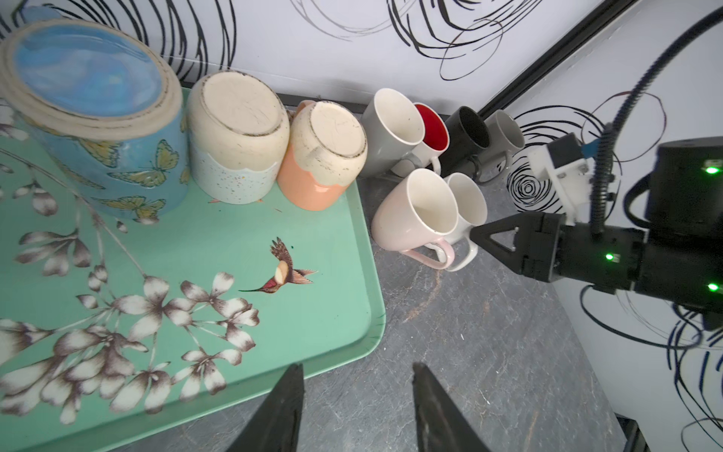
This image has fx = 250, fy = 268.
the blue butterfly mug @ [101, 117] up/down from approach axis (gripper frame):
up by 0.076 m
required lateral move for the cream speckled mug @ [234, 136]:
left
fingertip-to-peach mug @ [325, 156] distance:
0.198 m
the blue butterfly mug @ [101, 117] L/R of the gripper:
left
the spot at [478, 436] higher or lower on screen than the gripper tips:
lower
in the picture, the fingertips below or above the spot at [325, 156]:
below
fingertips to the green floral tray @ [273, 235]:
0.224 m
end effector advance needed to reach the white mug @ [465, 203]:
0.301 m
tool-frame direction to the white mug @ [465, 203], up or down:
down
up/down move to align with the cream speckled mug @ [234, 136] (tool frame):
up by 0.057 m
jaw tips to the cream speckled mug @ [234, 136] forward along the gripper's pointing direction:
0.155 m
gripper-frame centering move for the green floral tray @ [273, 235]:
left by 0.098 m, down by 0.050 m
